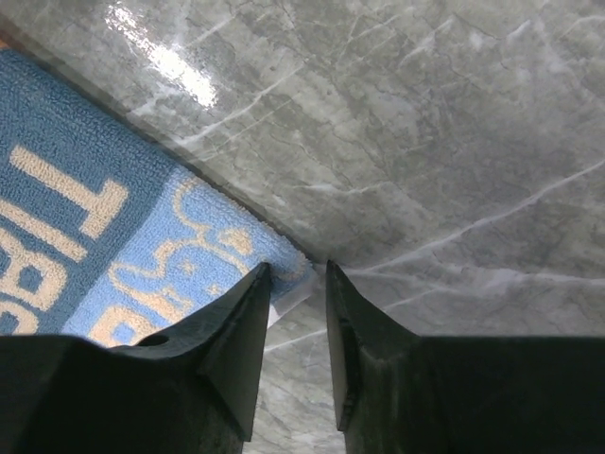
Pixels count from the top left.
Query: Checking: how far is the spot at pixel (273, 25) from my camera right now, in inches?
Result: 4in
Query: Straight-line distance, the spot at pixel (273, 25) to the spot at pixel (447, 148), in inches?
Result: 3in
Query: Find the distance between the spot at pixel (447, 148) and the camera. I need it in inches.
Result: 5in
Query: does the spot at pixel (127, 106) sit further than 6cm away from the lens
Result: yes
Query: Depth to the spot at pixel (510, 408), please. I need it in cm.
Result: 3cm
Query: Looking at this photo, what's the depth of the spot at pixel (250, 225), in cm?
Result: 14cm
